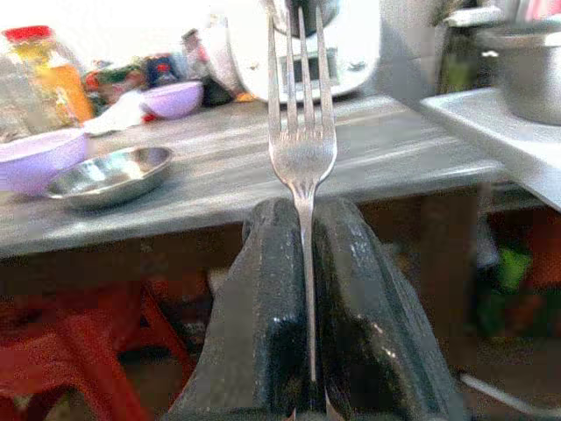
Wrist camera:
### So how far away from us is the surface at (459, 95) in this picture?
Roughly 633 mm from the viewpoint.

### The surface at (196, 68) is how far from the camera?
925 mm, roughly.

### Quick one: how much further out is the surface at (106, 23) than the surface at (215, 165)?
Around 421 mm, I think.

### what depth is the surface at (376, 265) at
The camera is 66 mm from the surface at (376, 265).

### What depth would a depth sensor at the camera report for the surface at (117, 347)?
It's 720 mm away.

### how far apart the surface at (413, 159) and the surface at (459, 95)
Around 330 mm, point to point.

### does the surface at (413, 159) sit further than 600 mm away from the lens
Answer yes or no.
No.

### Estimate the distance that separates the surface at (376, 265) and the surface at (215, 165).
About 433 mm.

